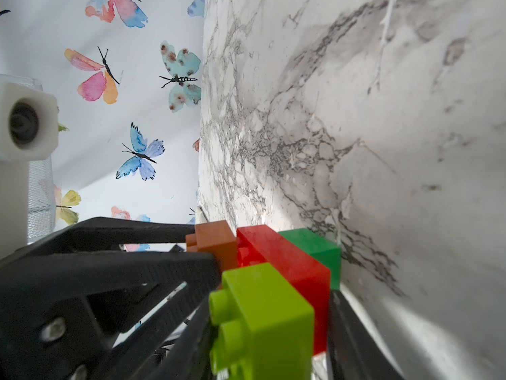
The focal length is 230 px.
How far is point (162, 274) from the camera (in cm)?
11.0
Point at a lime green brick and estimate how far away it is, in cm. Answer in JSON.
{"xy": [263, 316], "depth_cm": 6.2}
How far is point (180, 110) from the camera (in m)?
0.62
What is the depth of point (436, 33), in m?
0.07
